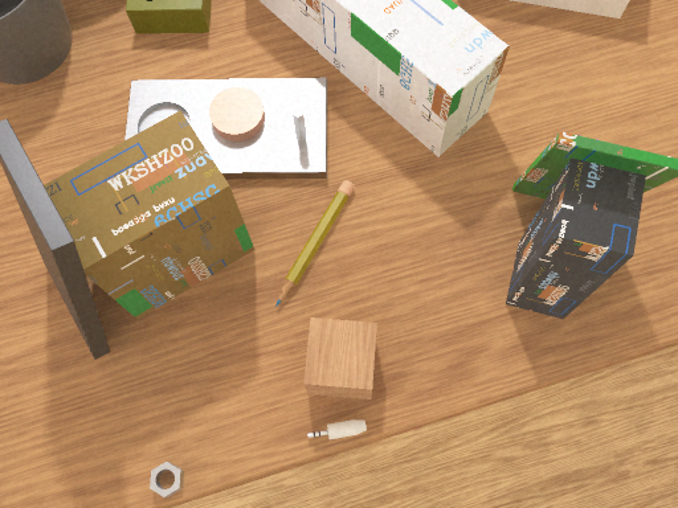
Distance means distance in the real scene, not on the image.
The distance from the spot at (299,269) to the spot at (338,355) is 3 in.
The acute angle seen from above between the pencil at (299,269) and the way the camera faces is 32 degrees.
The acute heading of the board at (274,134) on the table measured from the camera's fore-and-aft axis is 86 degrees.
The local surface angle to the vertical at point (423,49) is 90 degrees.
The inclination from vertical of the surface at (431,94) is 0 degrees.
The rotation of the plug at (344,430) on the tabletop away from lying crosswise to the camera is 10 degrees.
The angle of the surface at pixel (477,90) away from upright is 0 degrees.
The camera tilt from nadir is 20 degrees.
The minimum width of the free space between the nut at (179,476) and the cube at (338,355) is 4 in.
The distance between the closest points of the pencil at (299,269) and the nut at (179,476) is 5 in.
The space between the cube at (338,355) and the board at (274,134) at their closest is 5 in.
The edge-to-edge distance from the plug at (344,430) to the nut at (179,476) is 3 in.
